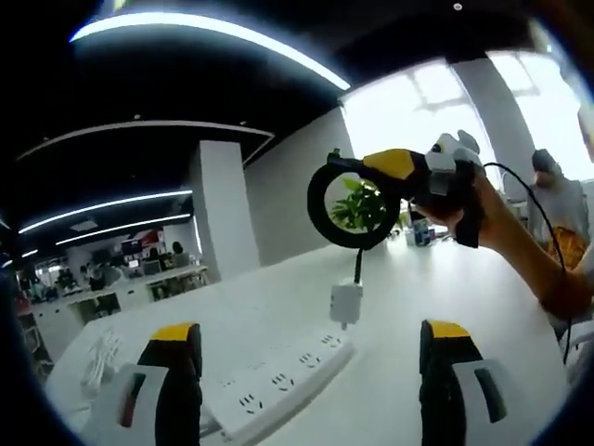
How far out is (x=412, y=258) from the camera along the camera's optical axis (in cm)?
60.5

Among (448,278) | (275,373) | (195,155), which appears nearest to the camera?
(275,373)

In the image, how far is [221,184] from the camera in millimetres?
2845

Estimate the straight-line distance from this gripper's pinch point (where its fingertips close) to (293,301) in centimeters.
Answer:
39.0

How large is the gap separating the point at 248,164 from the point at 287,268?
339.0 cm

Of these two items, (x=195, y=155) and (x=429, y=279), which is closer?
(x=429, y=279)

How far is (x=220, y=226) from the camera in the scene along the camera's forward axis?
9.142ft

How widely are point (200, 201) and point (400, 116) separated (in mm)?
3116

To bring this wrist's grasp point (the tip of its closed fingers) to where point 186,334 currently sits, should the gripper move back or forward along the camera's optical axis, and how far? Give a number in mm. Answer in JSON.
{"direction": "back", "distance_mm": 45}

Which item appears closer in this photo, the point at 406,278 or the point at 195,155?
the point at 406,278

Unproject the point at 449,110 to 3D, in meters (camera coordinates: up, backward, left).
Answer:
(1.435, -1.472, -1.665)

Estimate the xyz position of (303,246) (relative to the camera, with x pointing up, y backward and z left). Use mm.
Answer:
(-205, -3176, 34)

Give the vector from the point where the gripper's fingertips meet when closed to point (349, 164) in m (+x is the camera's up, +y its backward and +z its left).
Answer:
(0.117, -0.055, -0.045)

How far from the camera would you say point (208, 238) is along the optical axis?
9.029 feet

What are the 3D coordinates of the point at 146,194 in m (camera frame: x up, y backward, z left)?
(0.929, -3.441, 3.779)

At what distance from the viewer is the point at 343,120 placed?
2326mm

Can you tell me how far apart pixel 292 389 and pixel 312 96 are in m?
2.981

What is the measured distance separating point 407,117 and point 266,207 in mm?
2773

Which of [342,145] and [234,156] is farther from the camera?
[234,156]

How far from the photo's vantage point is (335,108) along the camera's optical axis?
7.736 feet

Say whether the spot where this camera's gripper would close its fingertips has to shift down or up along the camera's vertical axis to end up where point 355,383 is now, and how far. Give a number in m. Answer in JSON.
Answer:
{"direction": "down", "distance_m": 0.118}

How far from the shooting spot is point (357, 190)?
919 mm

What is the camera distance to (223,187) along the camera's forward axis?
2.865 meters

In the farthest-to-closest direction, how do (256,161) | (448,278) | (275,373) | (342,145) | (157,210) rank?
1. (157,210)
2. (256,161)
3. (342,145)
4. (448,278)
5. (275,373)

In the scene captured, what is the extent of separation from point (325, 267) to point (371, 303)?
451 millimetres

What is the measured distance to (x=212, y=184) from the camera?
272.9 centimetres

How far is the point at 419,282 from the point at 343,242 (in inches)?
12.46
